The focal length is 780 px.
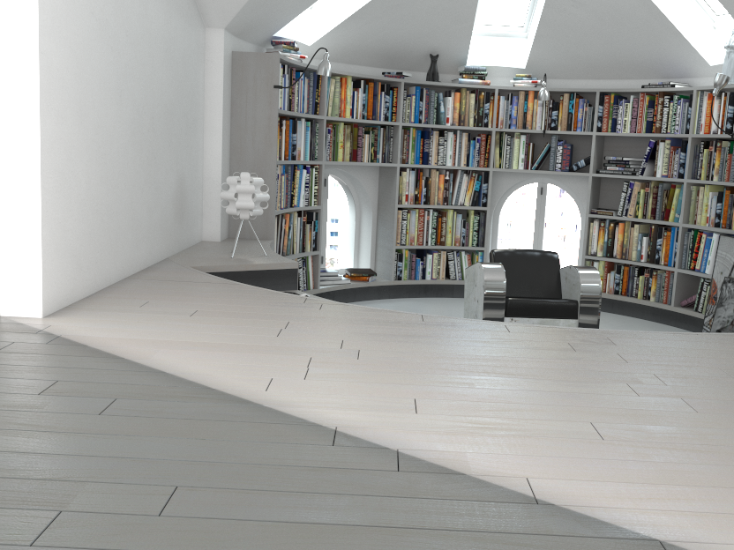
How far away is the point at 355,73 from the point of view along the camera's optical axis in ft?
22.4

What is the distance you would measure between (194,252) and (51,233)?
6.36ft

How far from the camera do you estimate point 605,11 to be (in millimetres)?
6583

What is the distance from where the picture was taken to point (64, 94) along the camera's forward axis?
3123 millimetres

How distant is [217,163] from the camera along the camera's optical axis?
5522 mm

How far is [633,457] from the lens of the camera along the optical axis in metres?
1.87

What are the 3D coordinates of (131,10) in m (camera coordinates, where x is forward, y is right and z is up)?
(3.85, -1.16, 1.30)

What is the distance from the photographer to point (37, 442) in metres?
1.81

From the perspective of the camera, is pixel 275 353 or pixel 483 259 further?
pixel 483 259

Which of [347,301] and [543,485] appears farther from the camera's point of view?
[347,301]

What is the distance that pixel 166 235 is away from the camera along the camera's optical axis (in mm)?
4676

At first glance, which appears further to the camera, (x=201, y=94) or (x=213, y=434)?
(x=201, y=94)

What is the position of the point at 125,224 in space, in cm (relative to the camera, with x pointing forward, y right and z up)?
(394, -121, 25)

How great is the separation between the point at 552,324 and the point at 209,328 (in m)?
3.00

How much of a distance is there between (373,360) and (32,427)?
3.63 feet

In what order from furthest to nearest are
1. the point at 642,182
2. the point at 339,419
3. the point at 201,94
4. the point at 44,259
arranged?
the point at 642,182, the point at 201,94, the point at 44,259, the point at 339,419

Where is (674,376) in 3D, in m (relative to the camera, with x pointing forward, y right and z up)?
(2.60, 1.03, -0.34)

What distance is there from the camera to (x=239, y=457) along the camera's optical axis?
1.77 metres

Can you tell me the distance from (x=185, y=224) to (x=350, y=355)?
2.75m

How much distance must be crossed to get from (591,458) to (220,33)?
438cm

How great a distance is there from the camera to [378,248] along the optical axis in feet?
25.0

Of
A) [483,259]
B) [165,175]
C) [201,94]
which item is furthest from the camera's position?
[483,259]

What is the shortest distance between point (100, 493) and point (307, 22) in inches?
222
